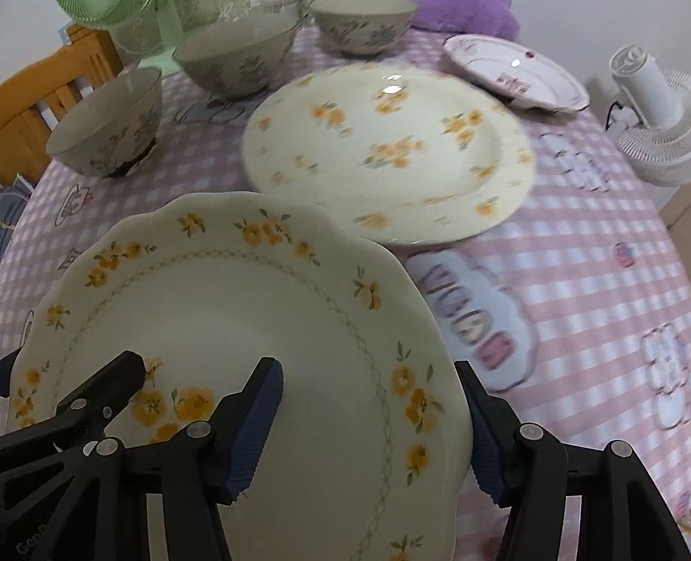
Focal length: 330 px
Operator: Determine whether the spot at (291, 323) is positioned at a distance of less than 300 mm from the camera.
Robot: yes
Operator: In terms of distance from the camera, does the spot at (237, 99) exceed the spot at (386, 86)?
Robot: yes
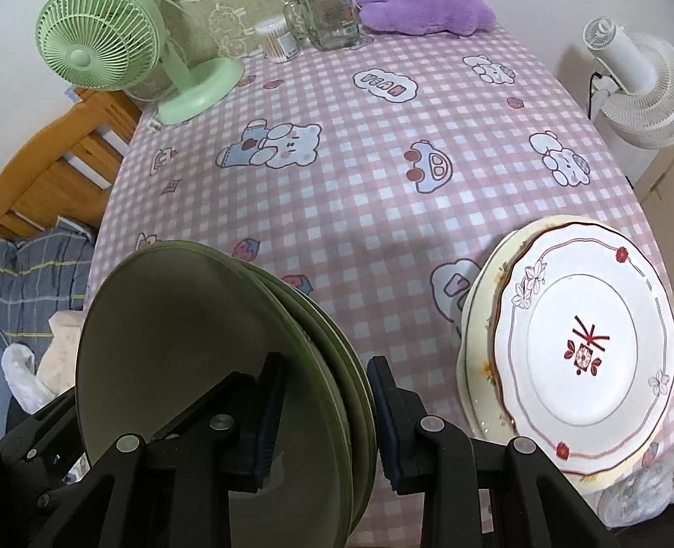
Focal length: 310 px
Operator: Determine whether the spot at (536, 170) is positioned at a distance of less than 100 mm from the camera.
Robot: no
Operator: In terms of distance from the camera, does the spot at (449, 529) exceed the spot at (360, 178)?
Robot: no
